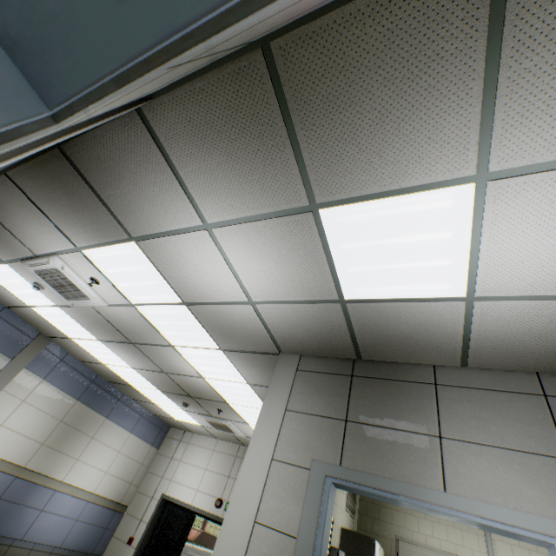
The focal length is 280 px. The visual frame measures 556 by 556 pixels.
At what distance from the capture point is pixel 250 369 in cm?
428

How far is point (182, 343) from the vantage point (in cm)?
438

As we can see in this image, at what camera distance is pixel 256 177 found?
2.00 m

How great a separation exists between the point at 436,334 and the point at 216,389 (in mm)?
4192

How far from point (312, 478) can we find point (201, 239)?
7.84 feet

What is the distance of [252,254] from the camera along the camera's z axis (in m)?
2.55

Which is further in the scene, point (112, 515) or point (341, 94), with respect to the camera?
point (112, 515)

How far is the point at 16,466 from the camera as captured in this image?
5730mm

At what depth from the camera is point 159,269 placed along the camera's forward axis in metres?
3.16

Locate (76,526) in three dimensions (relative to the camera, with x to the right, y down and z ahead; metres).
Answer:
(-4.85, 5.96, 6.68)

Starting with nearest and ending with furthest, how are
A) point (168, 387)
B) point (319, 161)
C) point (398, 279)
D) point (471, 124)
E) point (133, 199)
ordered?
point (471, 124) → point (319, 161) → point (398, 279) → point (133, 199) → point (168, 387)

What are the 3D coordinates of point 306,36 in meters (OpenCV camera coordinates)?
(0.14, -1.20, 1.38)

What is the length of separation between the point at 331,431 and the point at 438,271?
1828mm

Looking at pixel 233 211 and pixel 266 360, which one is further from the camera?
pixel 266 360

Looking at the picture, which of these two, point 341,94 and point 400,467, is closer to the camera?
point 341,94

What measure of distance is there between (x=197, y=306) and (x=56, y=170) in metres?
1.92

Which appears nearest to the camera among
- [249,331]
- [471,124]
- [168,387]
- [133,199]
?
[471,124]

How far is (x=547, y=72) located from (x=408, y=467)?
2.73 meters

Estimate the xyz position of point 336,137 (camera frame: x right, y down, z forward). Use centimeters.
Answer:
(35, -84, 166)

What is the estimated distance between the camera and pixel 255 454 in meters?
2.81

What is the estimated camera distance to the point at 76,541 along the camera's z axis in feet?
21.9

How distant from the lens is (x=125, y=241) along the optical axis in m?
3.02

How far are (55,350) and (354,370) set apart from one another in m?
6.96
